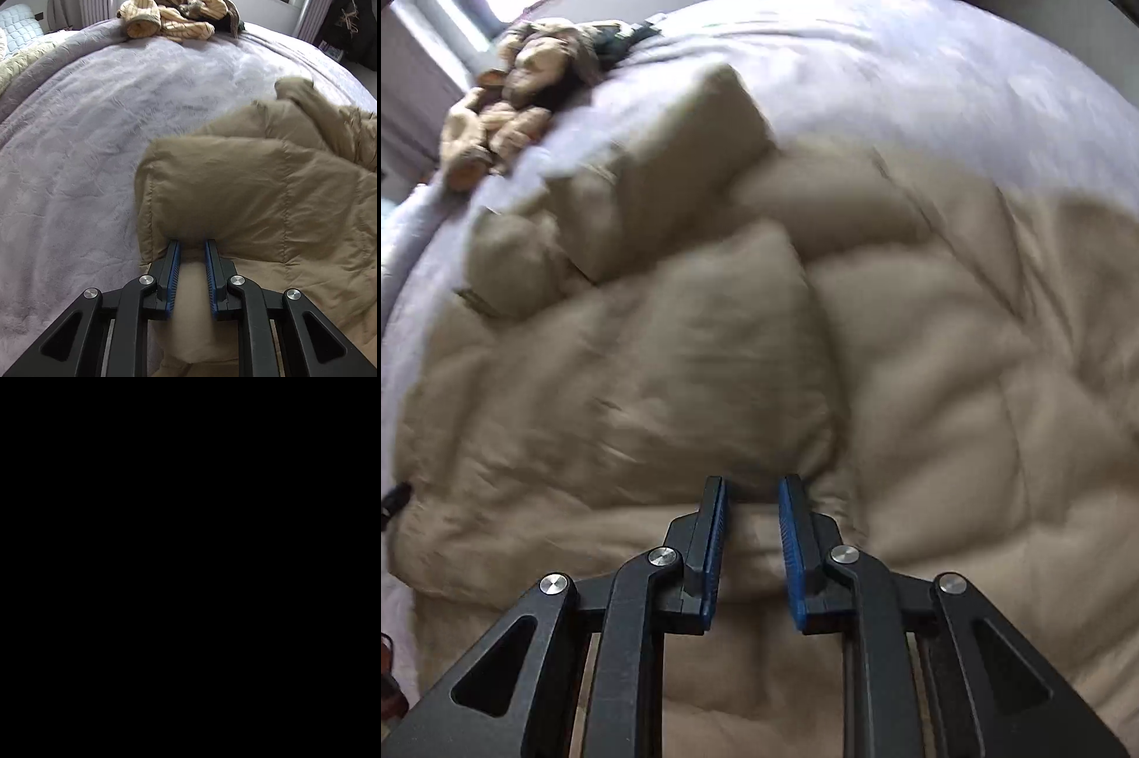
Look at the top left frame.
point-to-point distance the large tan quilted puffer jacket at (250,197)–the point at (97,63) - 15.7 inches
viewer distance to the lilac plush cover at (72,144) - 6.9 inches
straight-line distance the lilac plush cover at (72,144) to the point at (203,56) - 11.9 inches
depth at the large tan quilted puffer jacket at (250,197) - 4.2 inches
